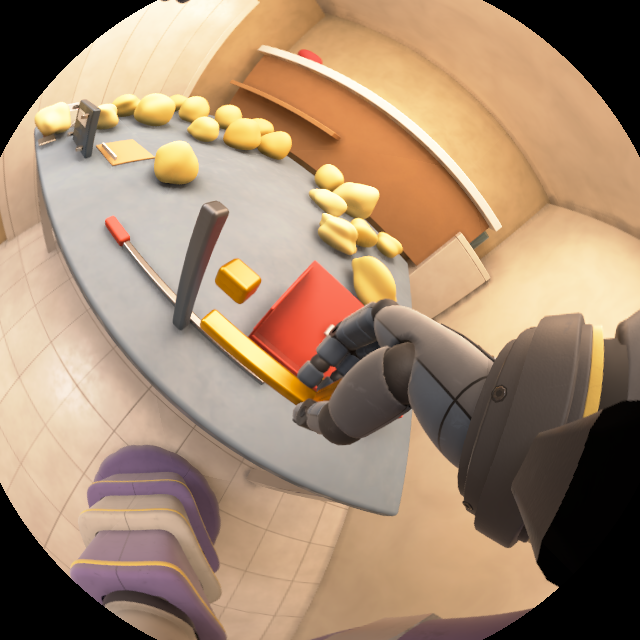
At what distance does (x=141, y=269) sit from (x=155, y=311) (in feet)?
0.298

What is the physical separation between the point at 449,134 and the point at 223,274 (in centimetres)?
239.0

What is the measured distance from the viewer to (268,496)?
2.825 ft

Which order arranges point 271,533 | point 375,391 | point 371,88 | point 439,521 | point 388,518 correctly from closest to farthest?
point 375,391, point 439,521, point 271,533, point 388,518, point 371,88

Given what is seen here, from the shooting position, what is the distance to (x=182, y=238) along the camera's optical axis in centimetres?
38.2

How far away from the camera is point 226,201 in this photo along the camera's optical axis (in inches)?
21.57

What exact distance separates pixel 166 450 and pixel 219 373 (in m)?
0.765

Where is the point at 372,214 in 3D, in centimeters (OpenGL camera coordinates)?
(43.8, 88.0, -162.4)

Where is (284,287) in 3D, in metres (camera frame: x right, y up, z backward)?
(-0.085, 0.078, -0.508)

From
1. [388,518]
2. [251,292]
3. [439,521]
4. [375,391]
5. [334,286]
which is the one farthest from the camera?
[388,518]

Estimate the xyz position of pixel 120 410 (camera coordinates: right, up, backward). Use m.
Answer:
(-0.937, -0.425, -0.643)

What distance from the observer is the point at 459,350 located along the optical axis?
5.4cm

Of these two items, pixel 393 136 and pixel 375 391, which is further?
pixel 393 136

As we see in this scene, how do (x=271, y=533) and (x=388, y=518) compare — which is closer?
(x=271, y=533)

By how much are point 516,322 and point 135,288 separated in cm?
177.3

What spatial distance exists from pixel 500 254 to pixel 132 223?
8.265ft

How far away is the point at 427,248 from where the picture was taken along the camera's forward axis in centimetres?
162.3

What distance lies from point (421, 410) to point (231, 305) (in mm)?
391

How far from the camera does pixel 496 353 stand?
1.039m

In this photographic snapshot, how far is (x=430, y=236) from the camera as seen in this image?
61.25 inches

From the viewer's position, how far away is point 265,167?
90.4cm

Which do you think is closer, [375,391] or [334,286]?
[375,391]

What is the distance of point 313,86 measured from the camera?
1046 millimetres
